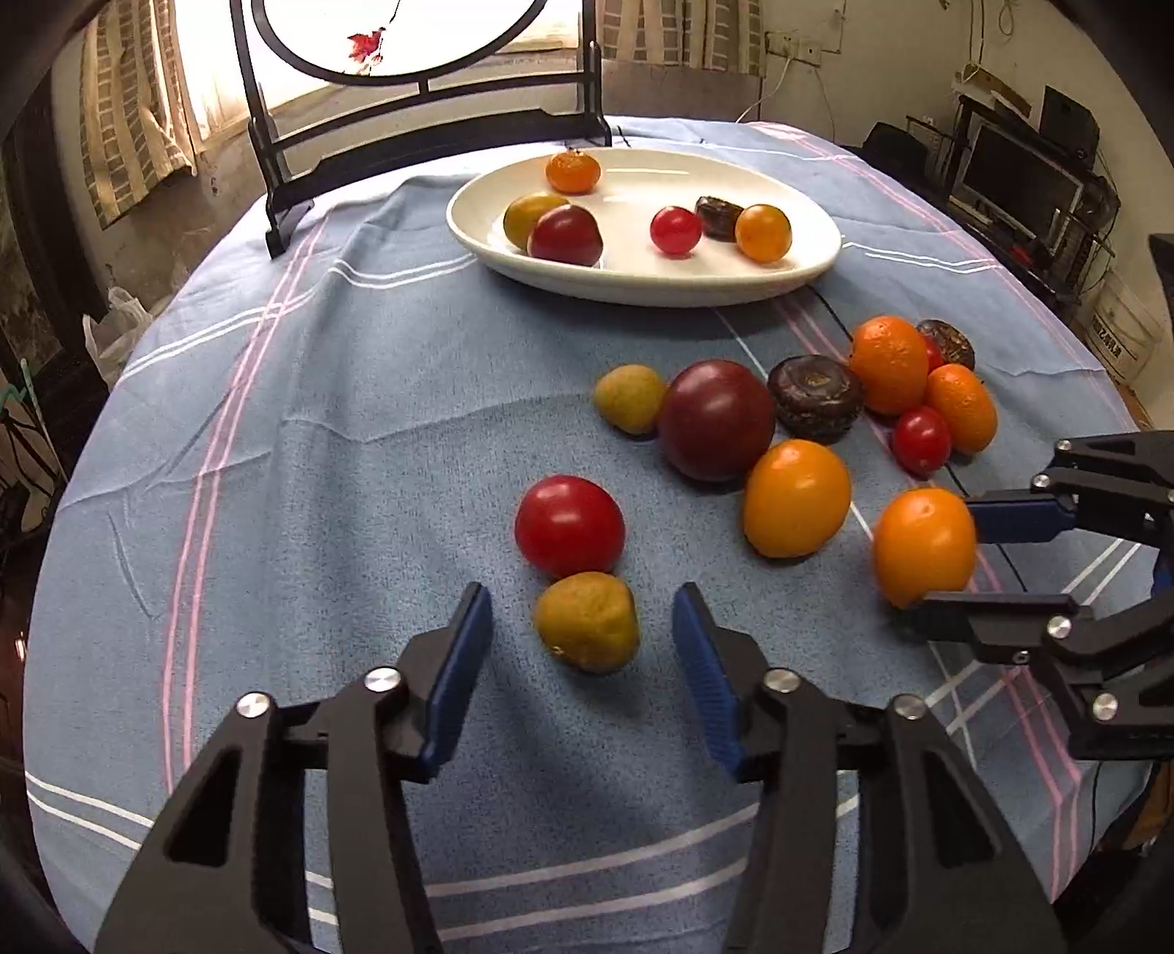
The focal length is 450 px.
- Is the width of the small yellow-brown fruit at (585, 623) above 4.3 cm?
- no
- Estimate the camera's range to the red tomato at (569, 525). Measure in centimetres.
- 12.2 cm
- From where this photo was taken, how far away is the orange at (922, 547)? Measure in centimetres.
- 9.9 cm
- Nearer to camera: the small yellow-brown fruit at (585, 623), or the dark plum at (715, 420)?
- the small yellow-brown fruit
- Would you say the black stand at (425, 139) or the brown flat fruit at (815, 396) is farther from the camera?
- the black stand
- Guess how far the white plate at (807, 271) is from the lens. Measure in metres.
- 0.183 m
